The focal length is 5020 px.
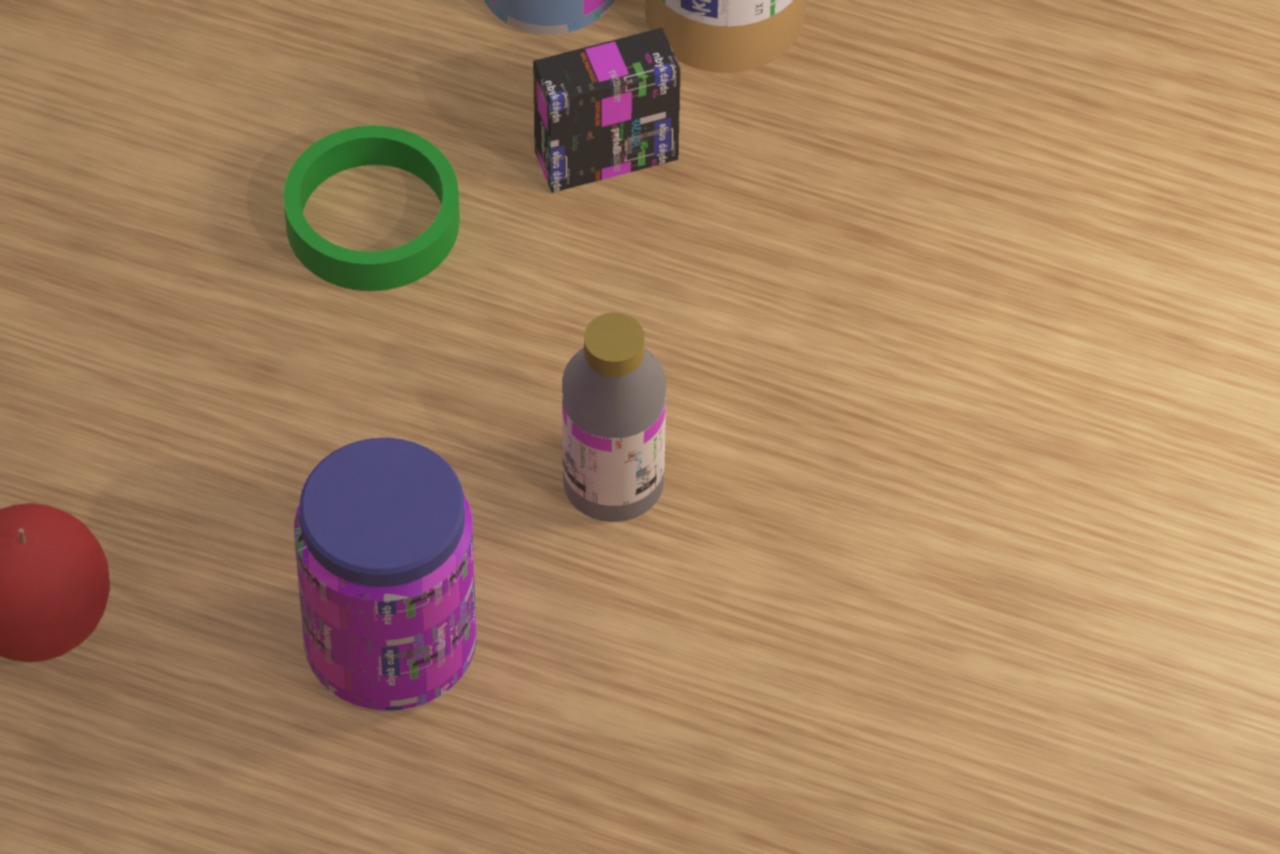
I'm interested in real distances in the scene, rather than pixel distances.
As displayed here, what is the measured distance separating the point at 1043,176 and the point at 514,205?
0.933 ft

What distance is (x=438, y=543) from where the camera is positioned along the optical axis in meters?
2.405

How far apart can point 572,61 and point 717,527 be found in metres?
0.265

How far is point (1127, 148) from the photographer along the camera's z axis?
8.878ft

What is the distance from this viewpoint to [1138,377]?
103.11 inches

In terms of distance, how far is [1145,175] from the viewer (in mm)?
2696

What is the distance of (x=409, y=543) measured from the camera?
2405 millimetres

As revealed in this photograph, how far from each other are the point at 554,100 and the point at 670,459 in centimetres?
20.0

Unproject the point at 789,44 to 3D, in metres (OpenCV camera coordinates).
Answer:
(0.082, -0.209, 2.741)

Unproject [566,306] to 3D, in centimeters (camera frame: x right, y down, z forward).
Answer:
(-3.9, -6.3, 264.3)

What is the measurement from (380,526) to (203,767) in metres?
0.166

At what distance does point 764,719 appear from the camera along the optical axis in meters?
2.497

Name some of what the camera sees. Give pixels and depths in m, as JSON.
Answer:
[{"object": "box", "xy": [606, 109], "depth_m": 2.642}]

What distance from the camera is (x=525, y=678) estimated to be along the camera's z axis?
8.235ft

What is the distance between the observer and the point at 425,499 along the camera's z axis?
95.26 inches

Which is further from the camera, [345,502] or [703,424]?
[703,424]

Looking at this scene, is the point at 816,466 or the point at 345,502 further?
the point at 816,466
